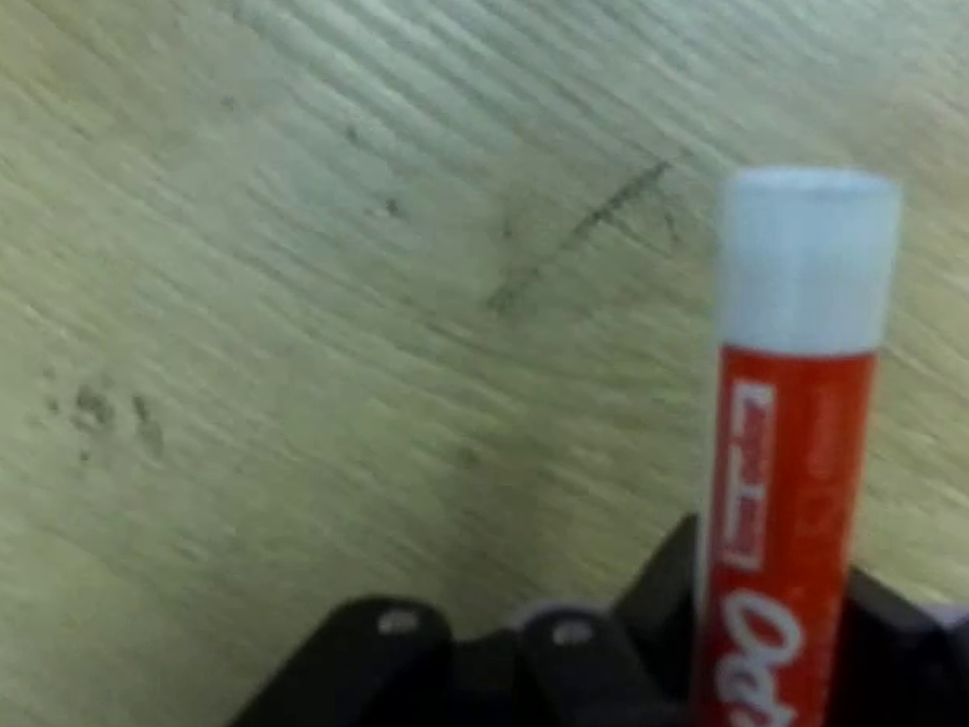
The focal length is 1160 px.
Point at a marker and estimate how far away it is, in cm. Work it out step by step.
Location: (808, 216)
Edge pixels: (708, 493), (853, 504)
Apparent size = √((853 - 708)² + (504 - 493)²) = 145 px
Physical size ≈ 1.6 cm
Distance = focal length × physical size / apparent size = 1160 × 1.6 / 145 = 12.8 cm
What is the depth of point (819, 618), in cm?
13.4
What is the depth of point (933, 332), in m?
0.225
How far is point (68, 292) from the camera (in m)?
0.215
